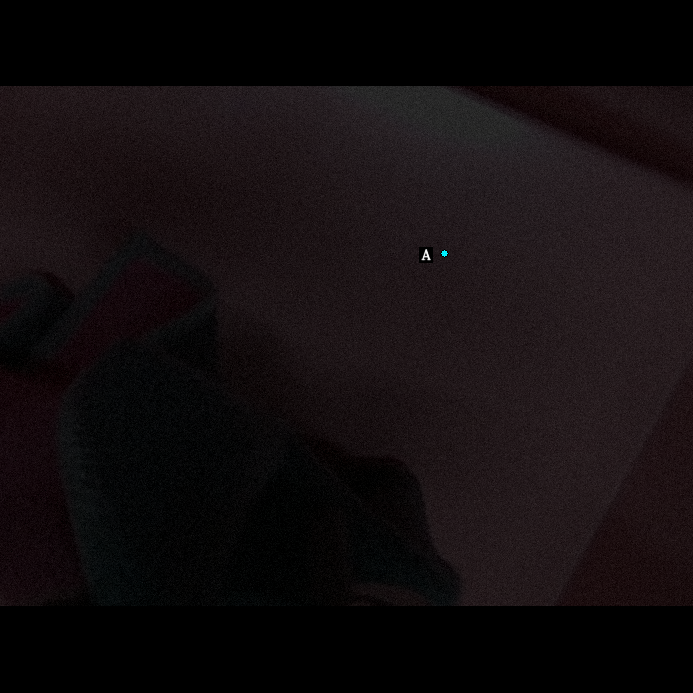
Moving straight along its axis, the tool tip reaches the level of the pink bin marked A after 7.9 cm.
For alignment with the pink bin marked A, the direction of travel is right.
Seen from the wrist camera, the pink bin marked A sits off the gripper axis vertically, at 5.2 cm up.
